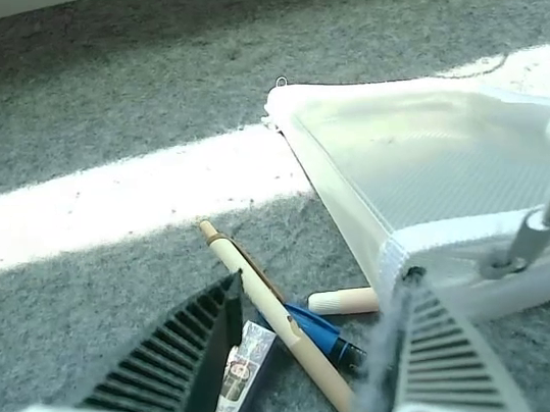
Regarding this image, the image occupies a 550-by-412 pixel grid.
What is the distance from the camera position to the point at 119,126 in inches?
12.87

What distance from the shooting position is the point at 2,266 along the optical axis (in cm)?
26.2

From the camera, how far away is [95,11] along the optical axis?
0.42 meters

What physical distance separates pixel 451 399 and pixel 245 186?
0.22 meters

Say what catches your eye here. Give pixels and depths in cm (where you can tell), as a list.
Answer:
- blue pen (315,332): 22.1 cm
- tan pen (275,309): 22.0 cm
- white mesh pouch (429,153)

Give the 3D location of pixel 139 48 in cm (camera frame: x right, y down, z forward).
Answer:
(-11.3, -13.1, 38.1)

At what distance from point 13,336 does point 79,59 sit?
9.23 inches

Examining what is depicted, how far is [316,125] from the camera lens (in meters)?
0.31

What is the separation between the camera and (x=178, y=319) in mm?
111

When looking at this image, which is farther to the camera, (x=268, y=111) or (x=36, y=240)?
(x=268, y=111)

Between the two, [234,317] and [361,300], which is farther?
[361,300]

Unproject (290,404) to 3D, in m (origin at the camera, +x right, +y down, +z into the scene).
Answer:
(0.007, 0.092, 0.213)

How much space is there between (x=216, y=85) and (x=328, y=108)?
90mm

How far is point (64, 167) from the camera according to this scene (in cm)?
30.5

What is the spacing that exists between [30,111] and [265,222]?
20.6 centimetres

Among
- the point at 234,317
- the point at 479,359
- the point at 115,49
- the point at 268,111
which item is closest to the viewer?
the point at 479,359

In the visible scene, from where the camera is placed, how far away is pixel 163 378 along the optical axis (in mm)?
90

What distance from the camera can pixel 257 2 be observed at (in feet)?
1.36
